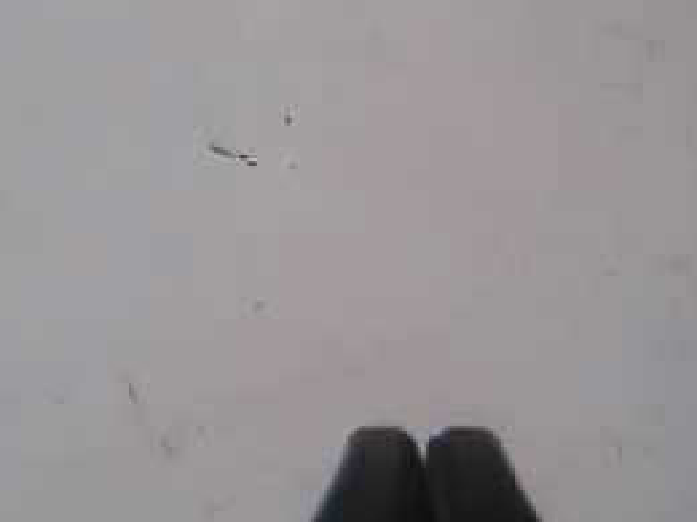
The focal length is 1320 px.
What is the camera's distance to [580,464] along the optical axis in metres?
0.253

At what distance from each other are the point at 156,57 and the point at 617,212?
13.1cm

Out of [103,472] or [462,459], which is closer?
[462,459]

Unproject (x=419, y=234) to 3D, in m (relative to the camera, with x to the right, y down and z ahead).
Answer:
(0.016, -0.006, 0.296)

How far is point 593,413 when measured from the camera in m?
0.260

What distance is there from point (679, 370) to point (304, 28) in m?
0.143

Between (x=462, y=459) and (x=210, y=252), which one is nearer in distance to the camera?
(x=462, y=459)

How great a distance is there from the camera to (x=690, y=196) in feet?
0.967

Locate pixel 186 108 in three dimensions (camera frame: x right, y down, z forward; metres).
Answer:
(-0.041, -0.039, 0.334)

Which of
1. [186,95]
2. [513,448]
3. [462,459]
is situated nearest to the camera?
[462,459]

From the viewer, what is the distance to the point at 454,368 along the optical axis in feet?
0.888

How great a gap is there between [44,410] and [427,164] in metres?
0.103

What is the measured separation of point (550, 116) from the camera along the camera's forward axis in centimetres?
31.7

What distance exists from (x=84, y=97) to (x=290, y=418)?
0.118 metres

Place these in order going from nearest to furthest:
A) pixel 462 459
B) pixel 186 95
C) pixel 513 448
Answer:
1. pixel 462 459
2. pixel 513 448
3. pixel 186 95

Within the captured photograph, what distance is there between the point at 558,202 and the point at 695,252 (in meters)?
0.033

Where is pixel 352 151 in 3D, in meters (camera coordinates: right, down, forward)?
(0.001, -0.027, 0.317)

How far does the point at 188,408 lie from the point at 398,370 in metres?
0.043

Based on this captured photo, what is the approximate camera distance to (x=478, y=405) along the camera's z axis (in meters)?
0.264

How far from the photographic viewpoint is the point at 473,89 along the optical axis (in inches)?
12.85

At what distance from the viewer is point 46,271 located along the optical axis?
30.2cm

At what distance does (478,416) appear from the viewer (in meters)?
0.263
